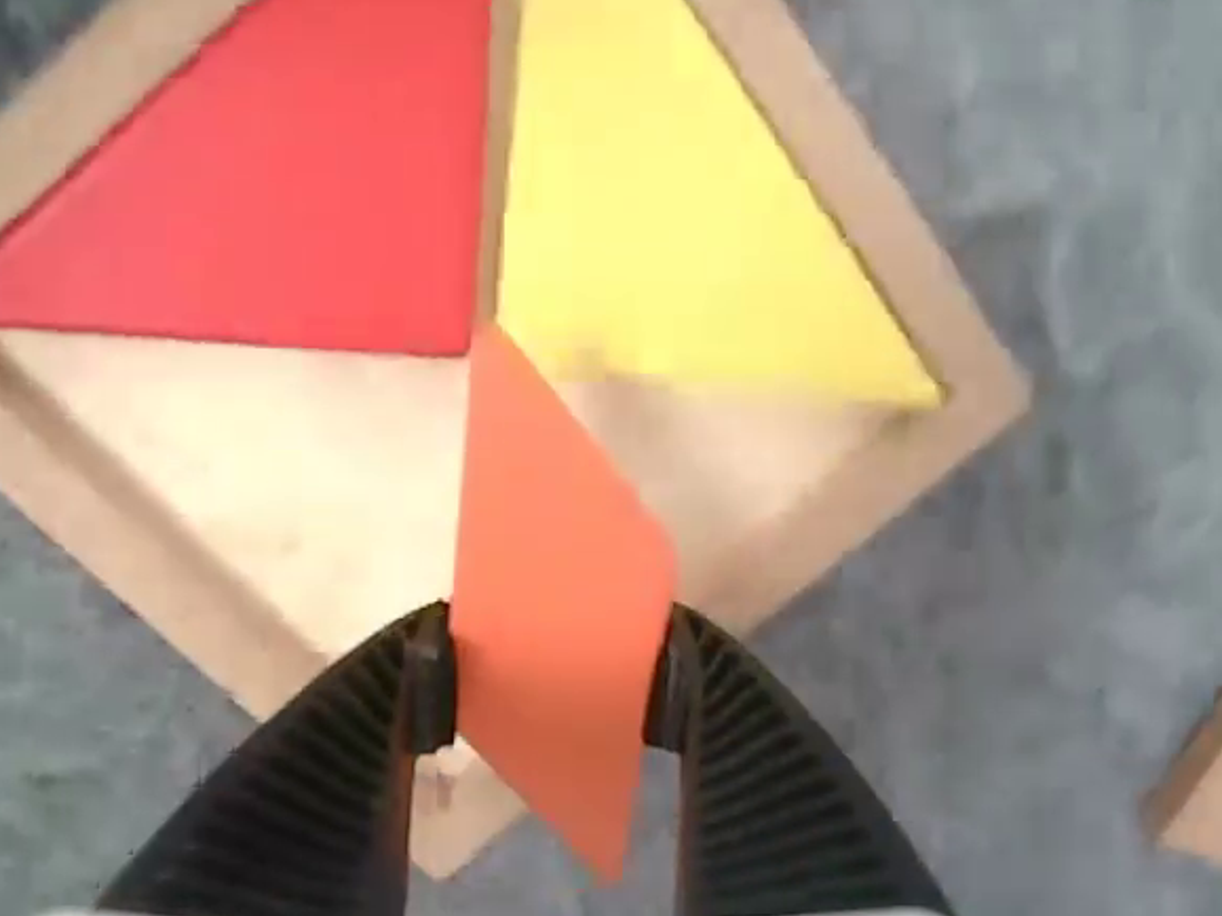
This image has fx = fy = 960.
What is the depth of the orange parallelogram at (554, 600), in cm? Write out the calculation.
Physical size ≈ 2.7 cm
Edges: (455, 592), (670, 610)
Size in pixels = √((670 − 455)² + (610 − 592)²) = 216 px
Distance = focal length × physical size ÷ size in pixels = 960 × 2.7 ÷ 216 = 12.0 cm
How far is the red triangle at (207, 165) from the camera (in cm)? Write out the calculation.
Physical size ≈ 3.9 cm
Edges: (198, 340), (214, 37)
Size in pixels = √((214 − 198)² + (340 − 37)²) = 303 px
Distance = focal length × physical size ÷ size in pixels = 960 × 3.9 ÷ 303 = 12.4 cm
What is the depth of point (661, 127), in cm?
13.2
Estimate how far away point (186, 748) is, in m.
0.156
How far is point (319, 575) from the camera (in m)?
0.148
